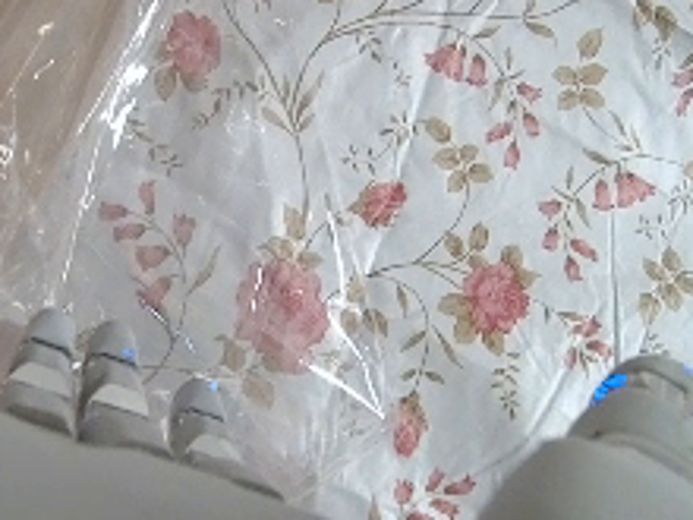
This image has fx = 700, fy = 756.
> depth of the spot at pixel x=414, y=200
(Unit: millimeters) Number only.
618
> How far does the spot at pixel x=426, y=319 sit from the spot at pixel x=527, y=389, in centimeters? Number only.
9.7
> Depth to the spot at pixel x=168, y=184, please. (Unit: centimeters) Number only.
54.4
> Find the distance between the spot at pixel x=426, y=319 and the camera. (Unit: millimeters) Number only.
603
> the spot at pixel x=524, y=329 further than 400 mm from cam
Yes
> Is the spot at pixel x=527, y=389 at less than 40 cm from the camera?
No
